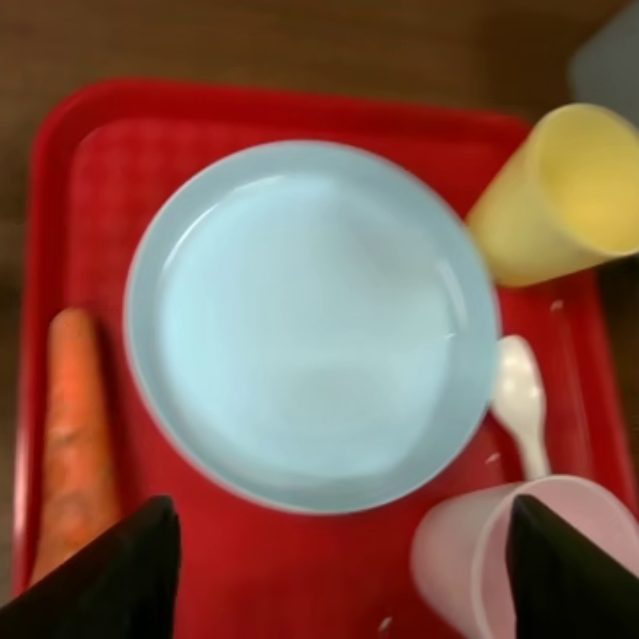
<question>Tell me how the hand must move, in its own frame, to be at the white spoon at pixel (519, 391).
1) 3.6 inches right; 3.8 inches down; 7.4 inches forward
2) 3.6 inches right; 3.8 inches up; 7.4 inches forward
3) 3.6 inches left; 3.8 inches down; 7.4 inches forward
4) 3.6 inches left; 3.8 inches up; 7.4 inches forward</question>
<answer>1</answer>
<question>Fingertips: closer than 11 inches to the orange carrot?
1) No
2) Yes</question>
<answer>2</answer>
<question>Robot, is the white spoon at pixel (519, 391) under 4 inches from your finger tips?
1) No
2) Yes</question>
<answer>1</answer>
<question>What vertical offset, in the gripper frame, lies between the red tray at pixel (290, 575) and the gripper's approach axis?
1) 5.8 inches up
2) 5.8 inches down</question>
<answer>2</answer>
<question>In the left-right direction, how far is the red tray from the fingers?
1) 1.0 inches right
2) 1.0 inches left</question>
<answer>2</answer>
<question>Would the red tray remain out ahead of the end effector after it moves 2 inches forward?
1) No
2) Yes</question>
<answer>2</answer>
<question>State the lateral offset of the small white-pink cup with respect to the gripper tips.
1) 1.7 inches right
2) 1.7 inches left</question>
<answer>1</answer>
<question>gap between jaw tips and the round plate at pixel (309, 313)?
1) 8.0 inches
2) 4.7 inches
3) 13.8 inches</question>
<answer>1</answer>
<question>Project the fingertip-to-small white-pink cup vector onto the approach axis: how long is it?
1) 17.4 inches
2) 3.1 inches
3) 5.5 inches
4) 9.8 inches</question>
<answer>2</answer>
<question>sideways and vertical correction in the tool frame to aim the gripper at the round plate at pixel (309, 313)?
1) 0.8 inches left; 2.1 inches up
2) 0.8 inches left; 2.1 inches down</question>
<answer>2</answer>
